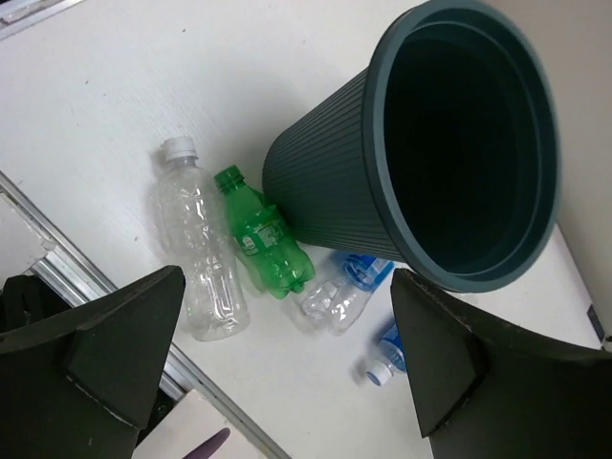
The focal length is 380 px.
- The point at (230, 208) closer than 0.83 m to the lens?
= Yes.
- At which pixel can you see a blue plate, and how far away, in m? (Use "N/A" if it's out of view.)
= N/A
- Find the depth of the green bottle. Report lengths in m. Roughly is fine. (Use "N/A" if it's out of view.)
= 0.40
- I need to know: is the point at (483, 397) nearer the camera than the point at (62, 71) is?
= Yes.
- Point to an unlabelled bottle, then give the depth in m. (Use "N/A" if it's out of view.)
= (201, 258), 0.38 m
